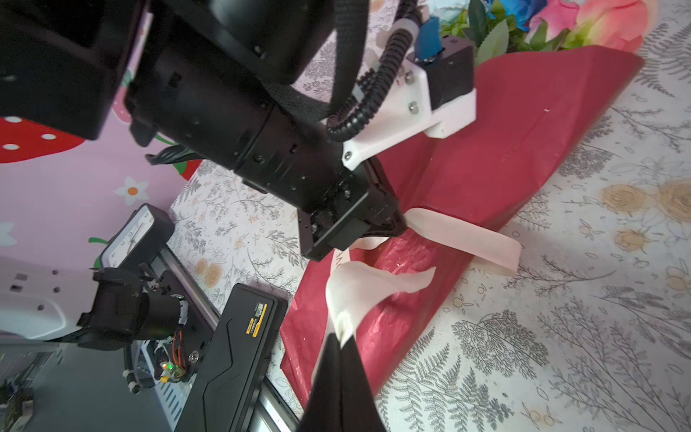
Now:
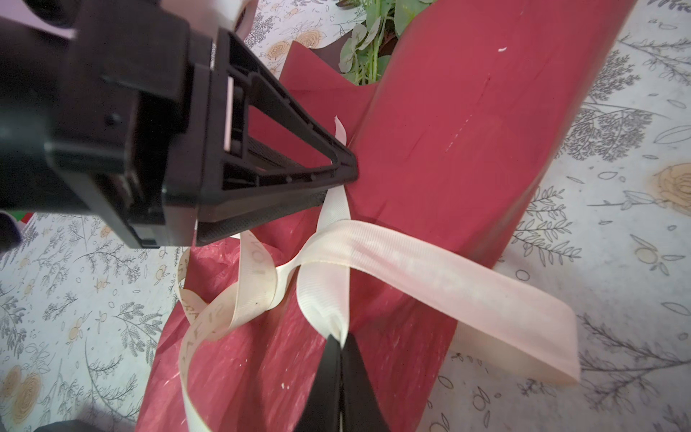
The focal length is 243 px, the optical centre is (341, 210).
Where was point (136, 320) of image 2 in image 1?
[280, 240]
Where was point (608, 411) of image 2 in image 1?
[544, 297]
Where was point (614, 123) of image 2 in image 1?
[589, 157]
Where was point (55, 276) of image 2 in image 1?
[219, 211]
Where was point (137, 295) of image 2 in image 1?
[279, 226]
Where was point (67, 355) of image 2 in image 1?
[236, 255]
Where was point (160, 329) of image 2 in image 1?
[297, 246]
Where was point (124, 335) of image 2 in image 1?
[273, 247]
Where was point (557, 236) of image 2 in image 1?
[540, 216]
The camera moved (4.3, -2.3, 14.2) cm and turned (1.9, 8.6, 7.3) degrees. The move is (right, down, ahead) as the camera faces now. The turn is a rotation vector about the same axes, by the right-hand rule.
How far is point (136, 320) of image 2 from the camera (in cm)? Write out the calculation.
Same point in image 1: (280, 240)
Lens distortion: small
Without the rotation = (280, 240) rotated by (-1.9, -8.6, -7.3) degrees = (244, 260)
Disparity in x = 244 - 136 = 108 px
Pixels from centre = 244 - 341 = -97 px
Depth = (focal length · move right - pixels from centre · move ahead) / disparity = (243 · 4.3 - (-97) · 14.2) / 108 = (1044.9 - (-1377.4)) / 108 = 2422.3 / 108 = 22.4 cm
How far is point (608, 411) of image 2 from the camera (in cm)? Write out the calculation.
Same point in image 1: (544, 297)
Lens distortion: small, but non-square pixels can throw off triangulation
Estimated depth ≈ 10.8 cm
